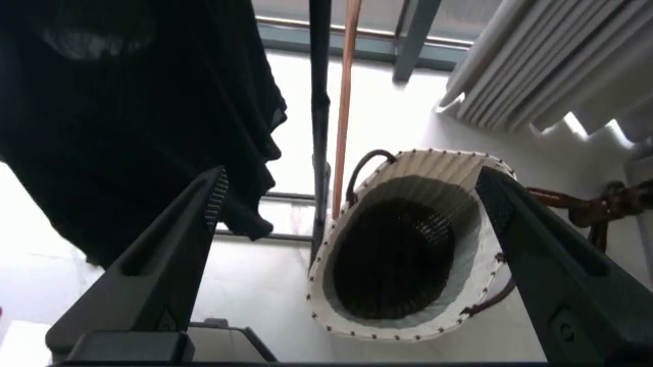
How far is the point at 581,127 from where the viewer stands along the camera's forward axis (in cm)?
121.8

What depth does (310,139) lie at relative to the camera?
1191 mm

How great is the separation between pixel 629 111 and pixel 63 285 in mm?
1921

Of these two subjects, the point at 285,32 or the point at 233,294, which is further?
the point at 285,32

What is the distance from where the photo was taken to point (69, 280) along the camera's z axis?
1.036 metres

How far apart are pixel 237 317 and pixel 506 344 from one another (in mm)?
839

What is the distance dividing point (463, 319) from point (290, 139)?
80.6cm

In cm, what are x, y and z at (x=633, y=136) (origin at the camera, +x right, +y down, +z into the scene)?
(112.5, -17.5, 119.0)

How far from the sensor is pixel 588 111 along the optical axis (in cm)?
112.8

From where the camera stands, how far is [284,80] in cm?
125.9

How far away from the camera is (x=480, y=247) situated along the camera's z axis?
788 mm

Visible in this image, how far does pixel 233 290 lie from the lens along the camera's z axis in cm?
104.7

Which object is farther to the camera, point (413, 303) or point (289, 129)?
point (289, 129)

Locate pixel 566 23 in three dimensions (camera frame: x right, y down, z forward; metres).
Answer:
(0.578, -0.383, 0.780)

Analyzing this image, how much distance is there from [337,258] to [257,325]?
322 mm

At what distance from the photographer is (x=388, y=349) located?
1.010m

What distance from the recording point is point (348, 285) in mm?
1023

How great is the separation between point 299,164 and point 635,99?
1099 millimetres

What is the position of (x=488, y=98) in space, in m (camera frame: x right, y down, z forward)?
(0.536, -0.281, 1.078)

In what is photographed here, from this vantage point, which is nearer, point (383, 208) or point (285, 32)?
point (383, 208)

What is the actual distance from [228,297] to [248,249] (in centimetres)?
16.0
